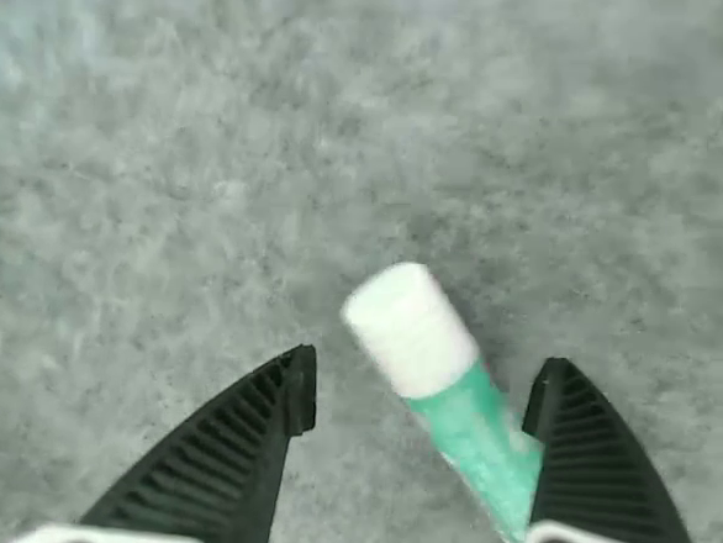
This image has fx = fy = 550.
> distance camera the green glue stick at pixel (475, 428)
11.1cm
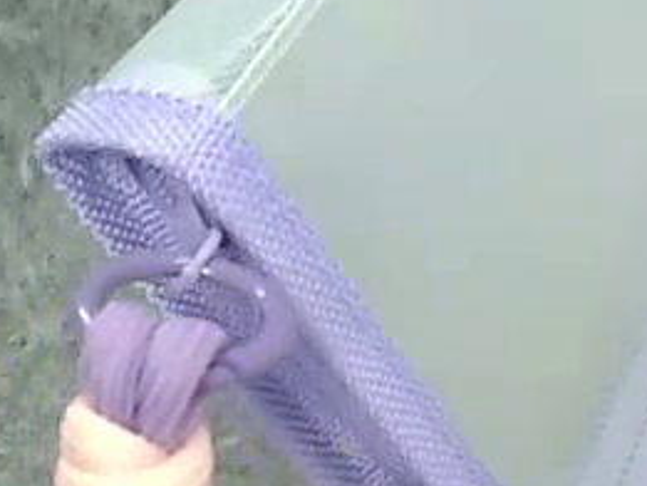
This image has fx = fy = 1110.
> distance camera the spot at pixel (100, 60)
25.4cm
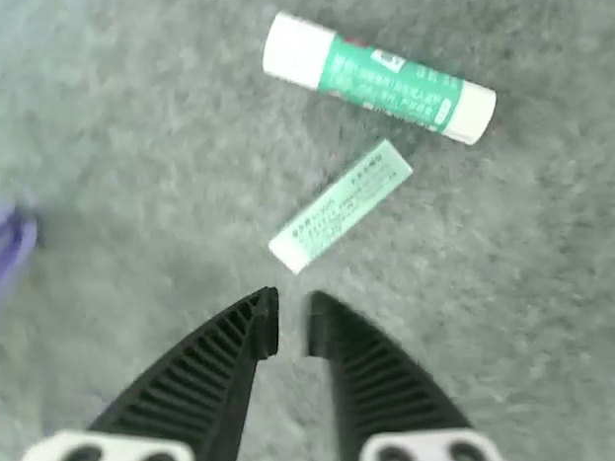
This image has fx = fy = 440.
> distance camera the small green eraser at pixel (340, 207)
16.6cm
